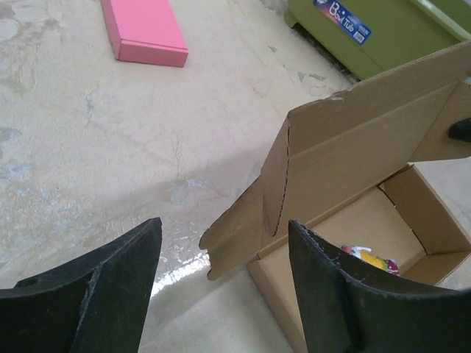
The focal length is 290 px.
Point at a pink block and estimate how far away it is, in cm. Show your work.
Pixel: (144, 33)
Endpoints: (108, 33), (181, 33)
Apparent span = 181 - 108 = 73 px
True span ≈ 8.8 cm
Depth = focal length × true span / apparent span = 290 × 8.8 / 73 = 35.0 cm
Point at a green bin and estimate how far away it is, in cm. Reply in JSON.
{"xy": [373, 36], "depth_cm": 47.4}
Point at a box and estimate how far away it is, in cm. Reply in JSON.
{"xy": [337, 174], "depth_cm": 20.1}
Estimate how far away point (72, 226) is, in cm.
22.3
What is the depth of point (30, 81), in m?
0.275
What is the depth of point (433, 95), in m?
0.193
